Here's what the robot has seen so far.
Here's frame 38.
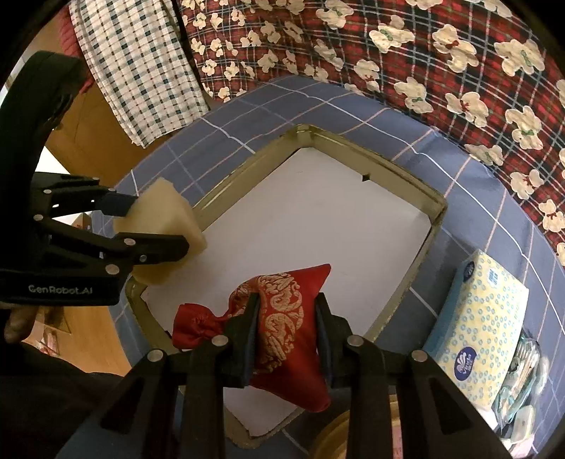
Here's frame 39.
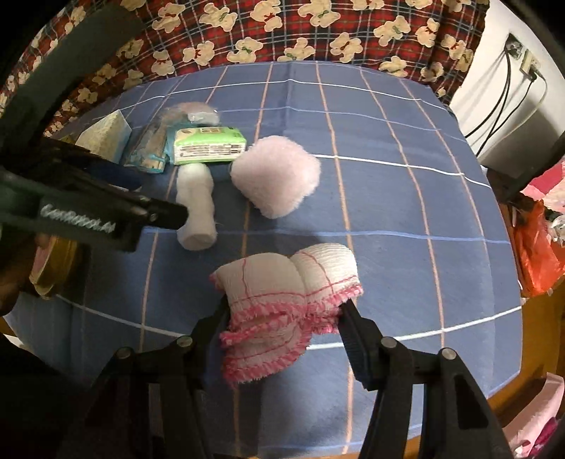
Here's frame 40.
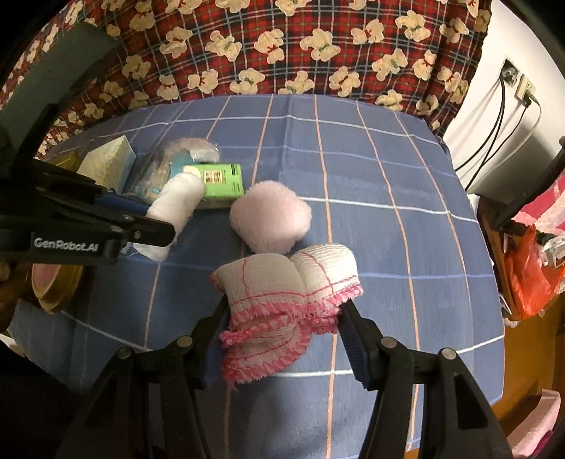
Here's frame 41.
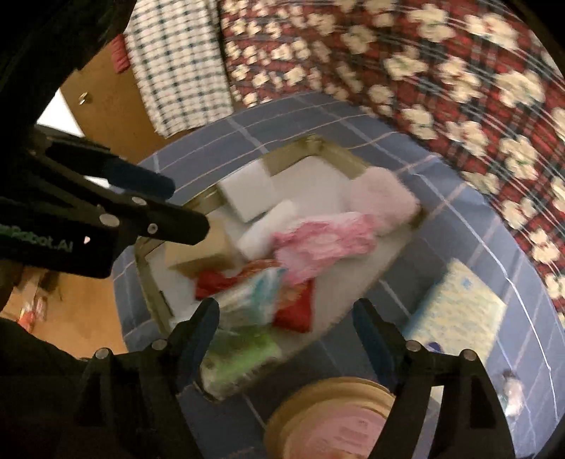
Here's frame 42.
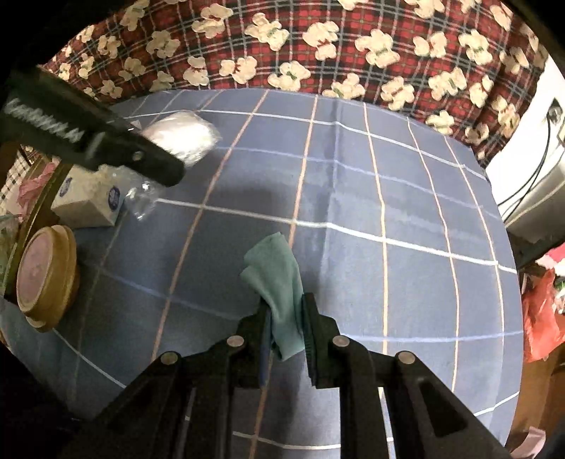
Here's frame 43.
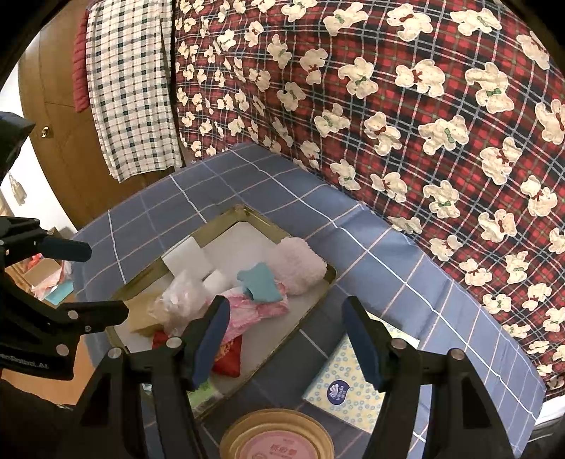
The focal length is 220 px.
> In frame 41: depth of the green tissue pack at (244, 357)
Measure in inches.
5.8 inches
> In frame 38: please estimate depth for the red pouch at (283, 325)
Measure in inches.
3.6 inches
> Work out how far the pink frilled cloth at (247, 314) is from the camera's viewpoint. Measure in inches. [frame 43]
8.7 inches
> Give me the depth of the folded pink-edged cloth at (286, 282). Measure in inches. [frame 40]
3.9 inches
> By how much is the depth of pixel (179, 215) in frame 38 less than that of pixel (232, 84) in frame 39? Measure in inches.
6.3 inches
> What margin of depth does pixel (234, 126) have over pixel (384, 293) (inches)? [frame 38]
6.2 inches
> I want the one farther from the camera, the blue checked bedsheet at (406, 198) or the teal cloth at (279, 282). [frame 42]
the blue checked bedsheet
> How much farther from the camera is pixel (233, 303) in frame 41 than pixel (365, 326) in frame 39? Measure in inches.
2.1 inches
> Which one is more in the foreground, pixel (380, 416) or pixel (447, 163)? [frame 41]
pixel (380, 416)
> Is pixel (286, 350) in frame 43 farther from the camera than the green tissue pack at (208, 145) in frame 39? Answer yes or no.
yes
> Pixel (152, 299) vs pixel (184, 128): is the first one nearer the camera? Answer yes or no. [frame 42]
no
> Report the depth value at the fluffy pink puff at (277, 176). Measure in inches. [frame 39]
6.6 inches
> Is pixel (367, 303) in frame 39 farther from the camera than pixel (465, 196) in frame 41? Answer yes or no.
no
